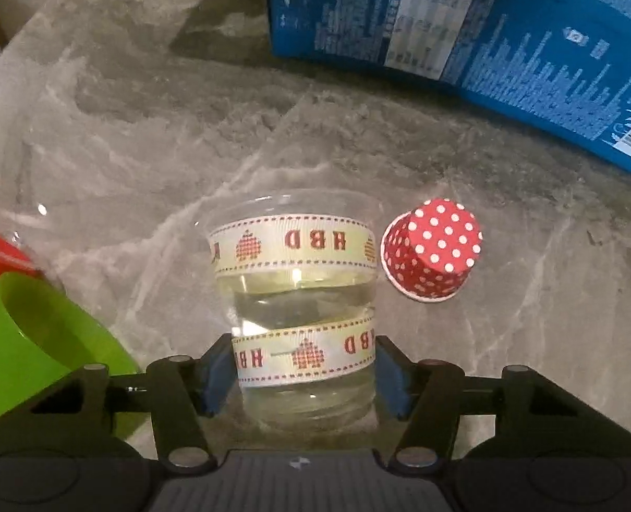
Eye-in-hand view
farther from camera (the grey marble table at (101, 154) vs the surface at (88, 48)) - the surface at (88, 48)
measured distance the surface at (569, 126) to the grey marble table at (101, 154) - 0.305 m
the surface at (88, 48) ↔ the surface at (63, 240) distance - 0.172 m
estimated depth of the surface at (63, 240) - 0.186 m
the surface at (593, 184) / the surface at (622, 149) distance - 0.041 m
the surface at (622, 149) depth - 0.209 m
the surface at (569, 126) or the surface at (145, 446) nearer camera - the surface at (145, 446)
